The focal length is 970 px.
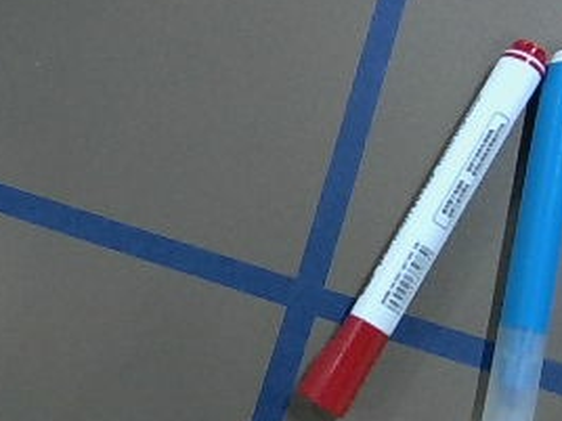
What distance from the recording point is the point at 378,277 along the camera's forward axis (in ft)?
1.047

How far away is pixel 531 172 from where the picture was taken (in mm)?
329

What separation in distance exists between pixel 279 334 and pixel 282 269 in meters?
0.022

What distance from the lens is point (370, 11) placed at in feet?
1.153

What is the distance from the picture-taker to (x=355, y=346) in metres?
0.315

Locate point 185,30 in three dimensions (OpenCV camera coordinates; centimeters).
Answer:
(-3.5, -6.6, 35.1)

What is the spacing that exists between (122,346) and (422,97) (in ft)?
0.446

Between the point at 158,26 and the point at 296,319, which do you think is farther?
the point at 158,26

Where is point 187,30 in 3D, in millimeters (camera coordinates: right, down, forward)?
(-34, -66, 351)

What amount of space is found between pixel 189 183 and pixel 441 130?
0.295ft

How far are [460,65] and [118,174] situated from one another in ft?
0.418

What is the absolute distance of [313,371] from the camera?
31.7 cm

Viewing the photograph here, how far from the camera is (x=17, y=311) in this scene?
33.0cm

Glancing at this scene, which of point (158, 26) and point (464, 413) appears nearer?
point (464, 413)

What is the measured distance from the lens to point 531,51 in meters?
0.334

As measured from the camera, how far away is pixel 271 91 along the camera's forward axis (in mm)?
346

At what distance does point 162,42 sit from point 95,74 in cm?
2.7

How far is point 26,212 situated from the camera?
33.7 cm

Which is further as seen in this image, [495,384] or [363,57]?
[363,57]

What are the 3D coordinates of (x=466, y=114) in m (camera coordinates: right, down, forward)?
(0.065, -0.034, 0.342)
